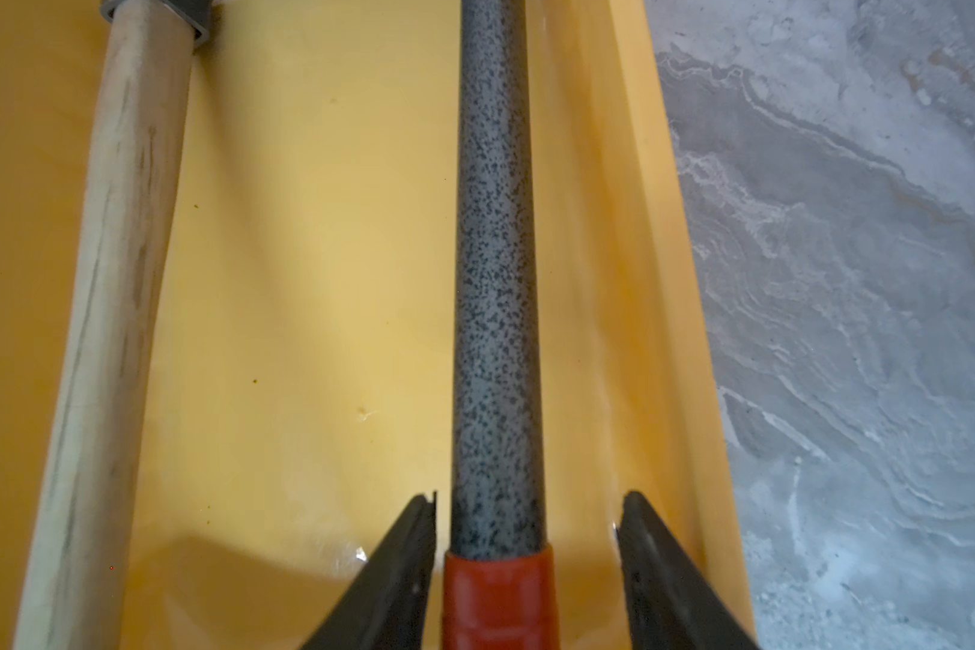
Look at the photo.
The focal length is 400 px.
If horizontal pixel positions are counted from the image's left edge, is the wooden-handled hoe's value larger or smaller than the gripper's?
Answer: smaller
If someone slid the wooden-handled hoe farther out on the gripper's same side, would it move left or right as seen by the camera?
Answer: left
